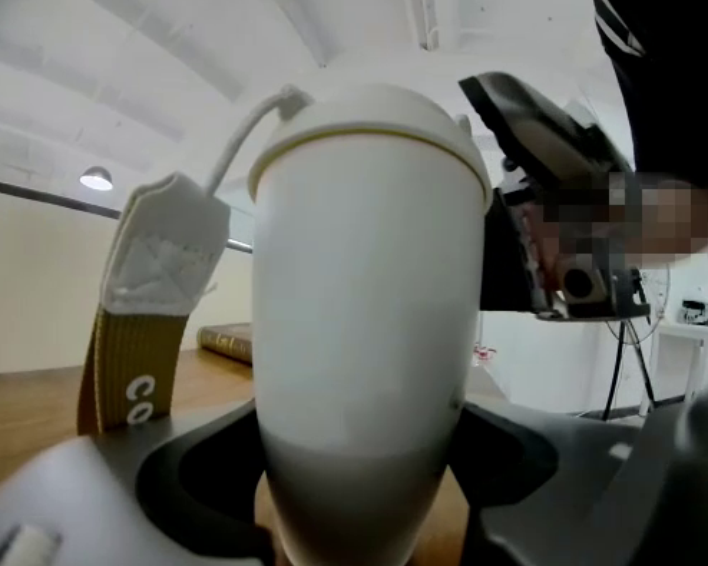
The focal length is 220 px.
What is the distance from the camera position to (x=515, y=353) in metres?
1.212

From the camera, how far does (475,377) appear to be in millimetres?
332

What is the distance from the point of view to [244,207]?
353.5 centimetres

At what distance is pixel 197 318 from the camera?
0.446 meters

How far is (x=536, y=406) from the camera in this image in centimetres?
109.3

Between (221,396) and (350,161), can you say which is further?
(221,396)

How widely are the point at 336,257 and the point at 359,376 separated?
0.104 feet

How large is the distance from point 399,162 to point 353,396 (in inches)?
2.57

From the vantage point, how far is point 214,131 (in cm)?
256.5

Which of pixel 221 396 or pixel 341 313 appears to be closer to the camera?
pixel 341 313

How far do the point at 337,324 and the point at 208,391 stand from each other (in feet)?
1.024

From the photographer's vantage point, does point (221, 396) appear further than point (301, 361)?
Yes

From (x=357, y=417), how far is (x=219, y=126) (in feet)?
12.869

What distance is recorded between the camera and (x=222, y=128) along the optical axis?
248.9 centimetres

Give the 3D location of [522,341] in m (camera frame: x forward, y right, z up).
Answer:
(1.195, 1.132, -0.385)

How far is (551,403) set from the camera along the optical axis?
1051 mm

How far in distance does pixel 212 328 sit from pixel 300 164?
20.34 inches

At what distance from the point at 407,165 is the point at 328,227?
0.092 feet

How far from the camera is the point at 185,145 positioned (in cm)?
285.5

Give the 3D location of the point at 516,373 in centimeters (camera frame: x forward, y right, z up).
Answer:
(119.1, 111.4, -61.0)

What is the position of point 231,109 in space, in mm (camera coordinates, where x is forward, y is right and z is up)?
(2481, -1796, 2555)
